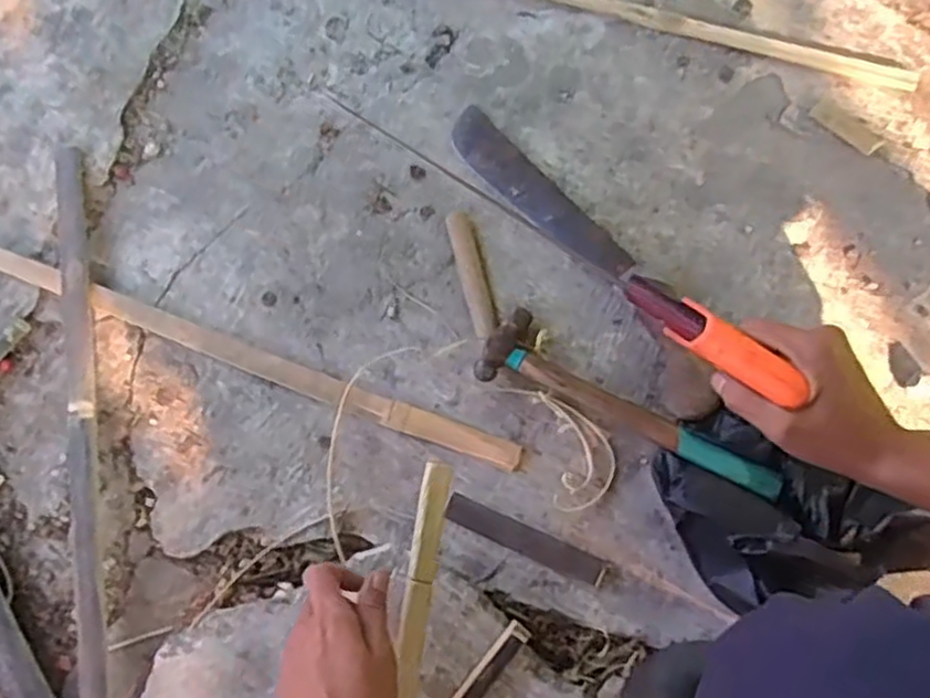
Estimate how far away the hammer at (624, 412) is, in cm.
70.2
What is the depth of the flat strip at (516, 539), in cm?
68.6
